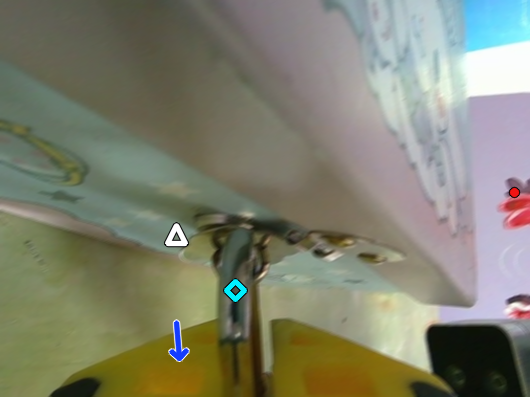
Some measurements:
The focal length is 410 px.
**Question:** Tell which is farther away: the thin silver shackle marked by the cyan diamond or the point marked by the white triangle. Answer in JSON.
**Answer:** {"estimate": "point marked by the white triangle"}

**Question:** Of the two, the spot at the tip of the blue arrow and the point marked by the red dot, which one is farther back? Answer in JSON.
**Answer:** {"estimate": "point marked by the red dot"}

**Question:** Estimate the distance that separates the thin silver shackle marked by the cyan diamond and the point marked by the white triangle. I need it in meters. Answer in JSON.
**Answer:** {"estimate_m": 0.028}

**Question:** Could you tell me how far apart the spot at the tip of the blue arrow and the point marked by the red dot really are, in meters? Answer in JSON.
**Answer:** {"estimate_m": 0.629}

